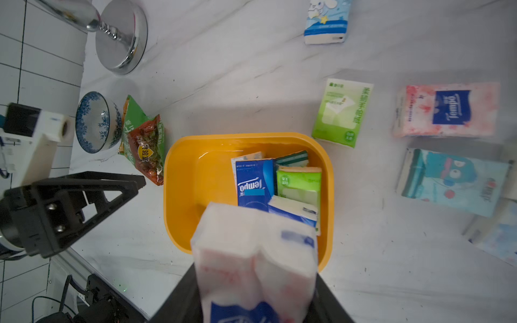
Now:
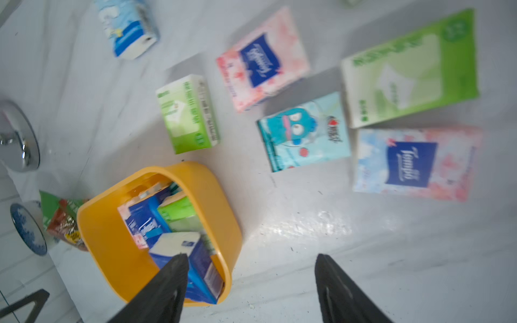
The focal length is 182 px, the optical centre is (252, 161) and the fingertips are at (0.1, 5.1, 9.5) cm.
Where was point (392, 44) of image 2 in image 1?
out of view
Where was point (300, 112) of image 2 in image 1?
[466, 162]
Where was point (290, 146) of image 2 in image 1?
[440, 184]
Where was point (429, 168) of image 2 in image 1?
out of view
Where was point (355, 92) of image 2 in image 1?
out of view
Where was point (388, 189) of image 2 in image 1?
[513, 259]
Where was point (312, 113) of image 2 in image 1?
[477, 168]
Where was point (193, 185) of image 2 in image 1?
[331, 168]
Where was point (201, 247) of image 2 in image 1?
[316, 221]
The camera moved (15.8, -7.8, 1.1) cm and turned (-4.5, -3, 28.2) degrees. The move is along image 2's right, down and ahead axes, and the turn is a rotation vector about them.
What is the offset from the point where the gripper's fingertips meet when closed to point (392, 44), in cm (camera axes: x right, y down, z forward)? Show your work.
In image 1: out of view, so can't triangulate
Depth: about 12.7 cm
Right of the camera: about 9.8 cm
Down from the camera: about -7.6 cm
From the fingertips = (right, down, depth) - fingertips = (9.8, -7.6, 12.7) - (0.1, 5.1, 9.5) = (9.7, -12.7, 3.2) cm
Between the fingers? no
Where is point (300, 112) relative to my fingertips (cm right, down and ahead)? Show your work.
In image 1: (466, 162)
Lens distortion: small
With the camera's turn undone = (466, 162) rotated by (4.5, 3, -28.2) degrees = (465, 35)
Shift in x = 465 - 300 = 165 px
Pixels from centre = 465 - 252 = 213 px
Depth = (focal length * move right - pixels from centre * move ahead) / shift = (182 * 15.8 - 213 * 1.1) / 165 = (2875.6 - 234.3) / 165 = 2641.3 / 165 = 16.0 cm
Right of the camera: about 4.3 cm
Down from the camera: about -4.0 cm
From the fingertips = (right, down, depth) - fingertips = (4.3, -4.0, 16.0) - (0.1, 5.1, 9.5) = (4.2, -9.1, 6.5) cm
Between the fingers? no
